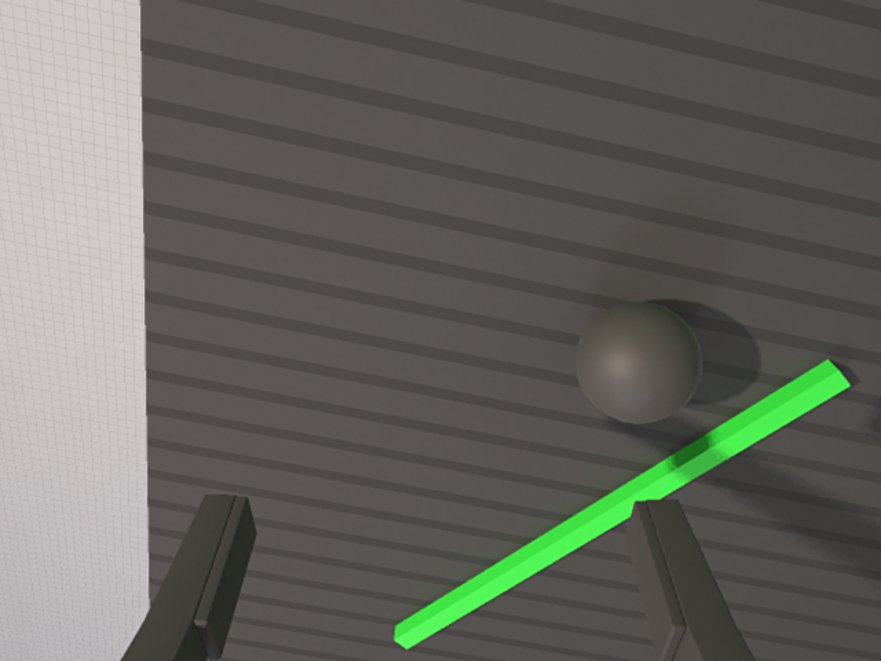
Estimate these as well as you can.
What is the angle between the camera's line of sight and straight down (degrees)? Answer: 28 deg
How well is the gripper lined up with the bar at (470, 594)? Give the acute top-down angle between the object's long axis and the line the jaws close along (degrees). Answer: 44 deg
